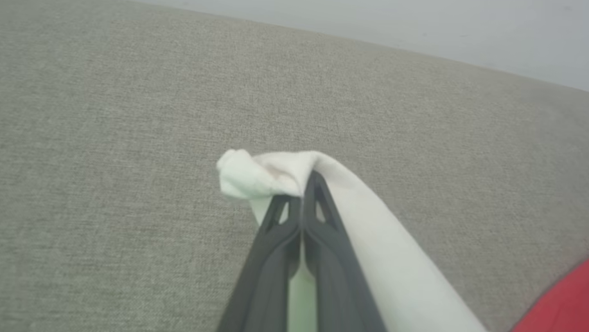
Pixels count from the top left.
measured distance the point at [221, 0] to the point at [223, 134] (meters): 0.369
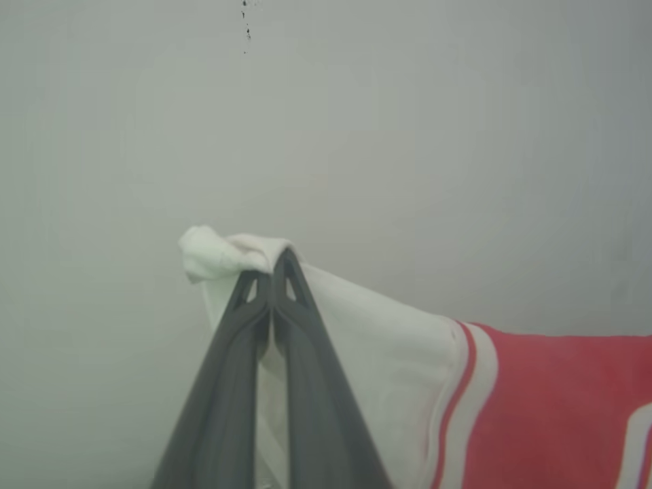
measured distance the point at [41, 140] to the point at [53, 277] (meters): 0.157
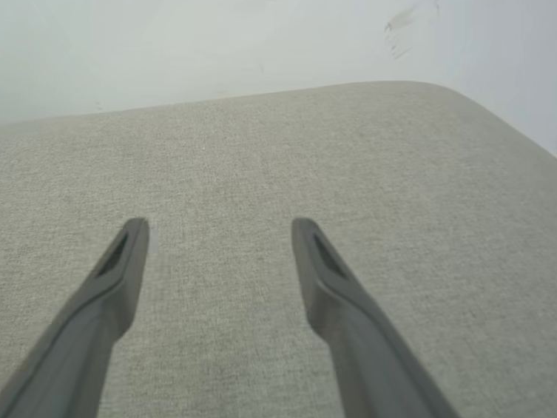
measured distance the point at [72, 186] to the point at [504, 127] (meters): 0.398
